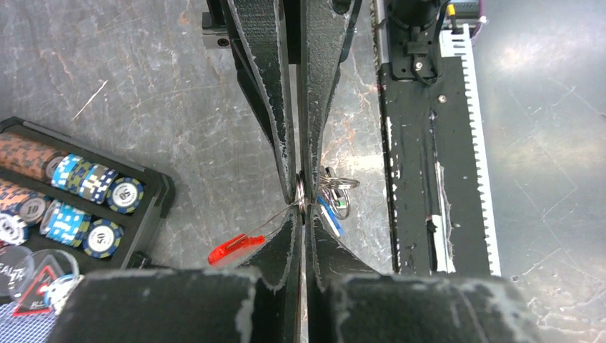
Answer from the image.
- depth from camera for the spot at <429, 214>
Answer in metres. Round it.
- Depth: 0.39 m.
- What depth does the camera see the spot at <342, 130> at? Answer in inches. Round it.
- 16 in from the camera.
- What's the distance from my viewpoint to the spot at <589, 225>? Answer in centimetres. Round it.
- 39 cm, roughly.
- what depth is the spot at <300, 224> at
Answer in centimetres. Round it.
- The camera is 12 cm from the spot at <300, 224>.
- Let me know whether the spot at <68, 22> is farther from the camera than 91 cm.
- No.
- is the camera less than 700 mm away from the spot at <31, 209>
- Yes.
